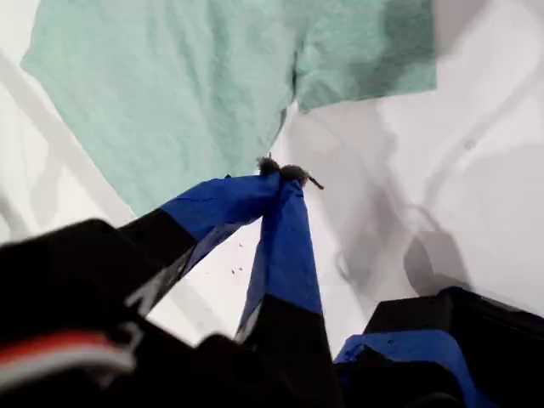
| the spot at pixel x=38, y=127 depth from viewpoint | 17 in |
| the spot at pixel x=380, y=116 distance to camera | 11 in |
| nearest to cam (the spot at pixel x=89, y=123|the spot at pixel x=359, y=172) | the spot at pixel x=359, y=172 |
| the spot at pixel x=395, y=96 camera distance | 10 in |
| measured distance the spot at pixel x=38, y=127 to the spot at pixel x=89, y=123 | 3 in |
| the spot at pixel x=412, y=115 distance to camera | 10 in |
